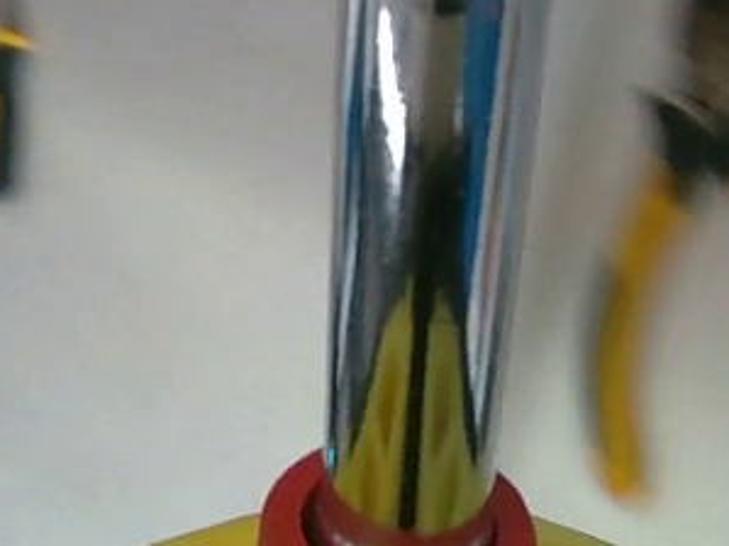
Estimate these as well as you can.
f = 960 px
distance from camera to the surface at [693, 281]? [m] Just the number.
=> 0.230
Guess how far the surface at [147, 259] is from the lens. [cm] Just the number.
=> 31.9
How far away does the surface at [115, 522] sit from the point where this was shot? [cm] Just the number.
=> 33.2
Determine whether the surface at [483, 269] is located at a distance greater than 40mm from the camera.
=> Yep
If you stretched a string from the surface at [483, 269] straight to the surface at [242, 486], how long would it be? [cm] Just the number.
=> 25.5
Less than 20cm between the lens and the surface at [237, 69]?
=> Nope
